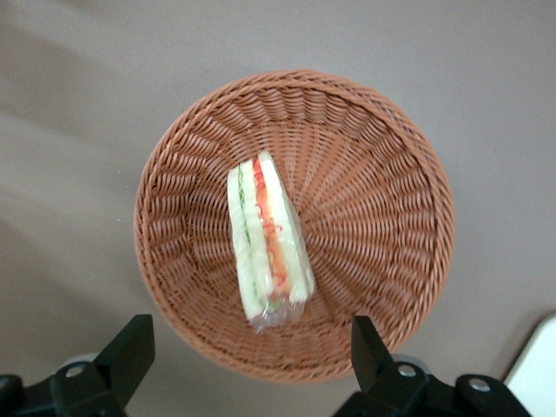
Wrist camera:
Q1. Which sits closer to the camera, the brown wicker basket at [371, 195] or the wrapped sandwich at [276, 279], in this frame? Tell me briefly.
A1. Pretty sure it's the wrapped sandwich.

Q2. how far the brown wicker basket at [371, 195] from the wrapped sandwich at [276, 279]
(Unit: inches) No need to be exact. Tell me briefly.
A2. ~6 inches

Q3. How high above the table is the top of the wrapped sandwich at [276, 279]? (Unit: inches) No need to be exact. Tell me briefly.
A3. It reaches 5 inches.

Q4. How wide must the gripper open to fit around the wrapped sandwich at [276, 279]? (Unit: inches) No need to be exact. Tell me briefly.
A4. Just about 2 inches.

